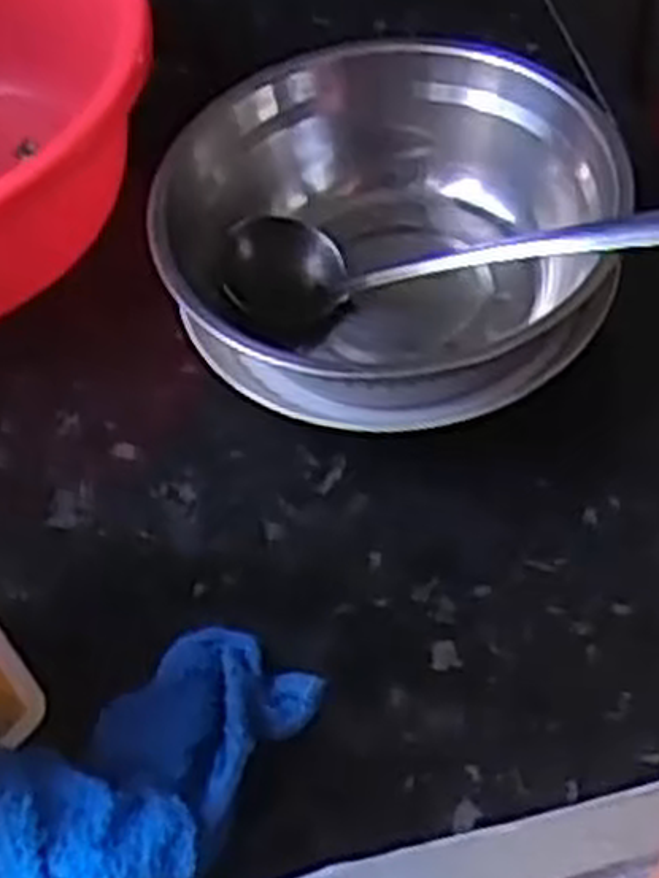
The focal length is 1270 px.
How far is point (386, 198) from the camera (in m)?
0.53
